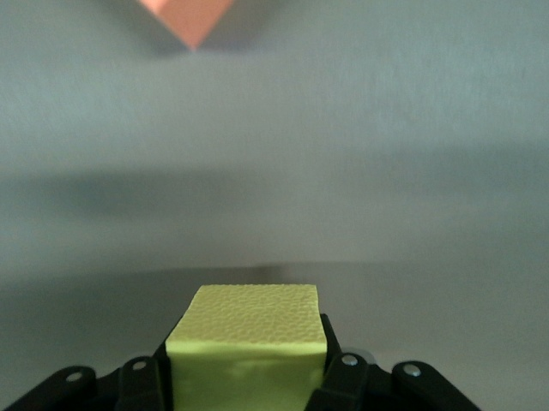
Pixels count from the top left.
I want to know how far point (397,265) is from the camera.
0.221 m
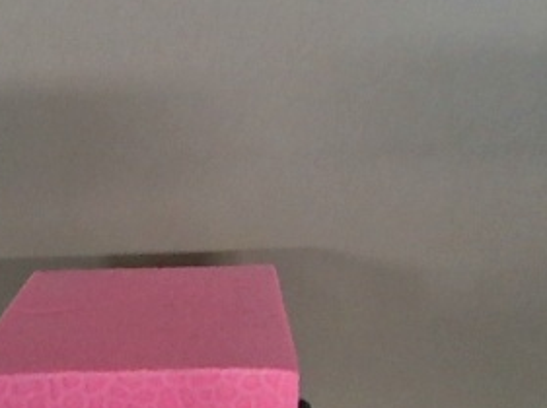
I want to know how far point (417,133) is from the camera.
0.204 m
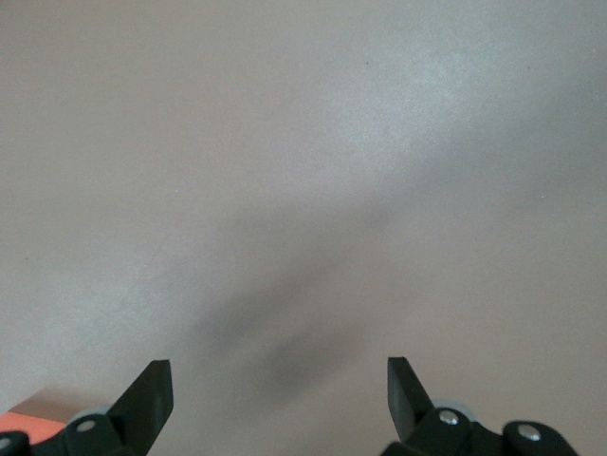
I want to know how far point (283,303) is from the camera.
0.314 m
